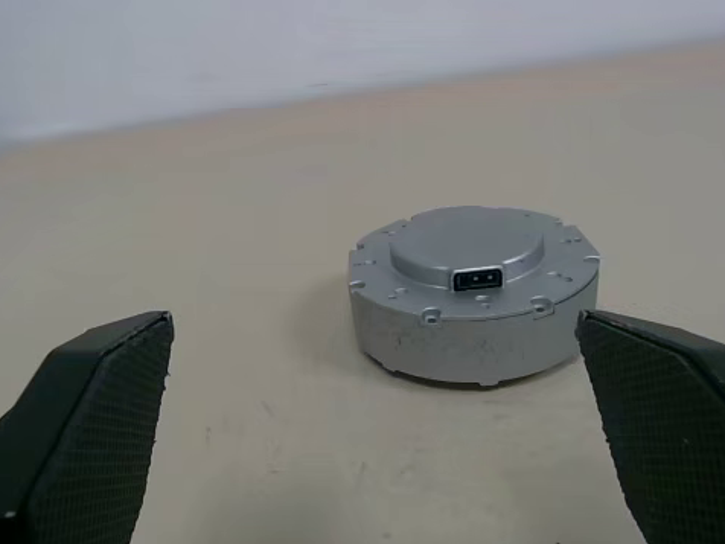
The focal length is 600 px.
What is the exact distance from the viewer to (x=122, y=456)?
74 mm

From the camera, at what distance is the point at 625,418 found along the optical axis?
0.09 m

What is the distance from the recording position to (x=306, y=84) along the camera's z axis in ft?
2.08

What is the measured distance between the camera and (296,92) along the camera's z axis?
635 millimetres

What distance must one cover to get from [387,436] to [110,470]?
0.450 feet

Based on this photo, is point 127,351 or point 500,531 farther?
point 500,531

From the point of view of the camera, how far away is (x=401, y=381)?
0.735 ft

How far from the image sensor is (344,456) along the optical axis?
191 millimetres

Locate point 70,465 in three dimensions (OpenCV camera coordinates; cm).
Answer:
(-3.0, 2.0, 6.0)

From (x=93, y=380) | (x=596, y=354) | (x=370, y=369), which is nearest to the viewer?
(x=93, y=380)

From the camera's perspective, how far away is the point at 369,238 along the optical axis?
0.812 ft

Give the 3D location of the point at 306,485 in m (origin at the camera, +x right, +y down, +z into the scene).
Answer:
(-0.017, 0.065, 0.181)

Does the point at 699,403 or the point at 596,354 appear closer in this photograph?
the point at 699,403

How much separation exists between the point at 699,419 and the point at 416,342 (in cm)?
13.3

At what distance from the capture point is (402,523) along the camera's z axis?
16.5 centimetres

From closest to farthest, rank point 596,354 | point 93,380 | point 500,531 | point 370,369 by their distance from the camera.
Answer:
point 93,380, point 596,354, point 500,531, point 370,369

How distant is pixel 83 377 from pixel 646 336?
75mm

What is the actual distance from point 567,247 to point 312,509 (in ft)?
0.42

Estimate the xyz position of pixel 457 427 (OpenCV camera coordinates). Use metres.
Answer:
(0.031, 0.051, 0.199)

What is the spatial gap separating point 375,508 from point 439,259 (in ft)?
0.28

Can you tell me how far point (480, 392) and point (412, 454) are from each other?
0.04 metres

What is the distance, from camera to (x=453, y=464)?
0.18 meters
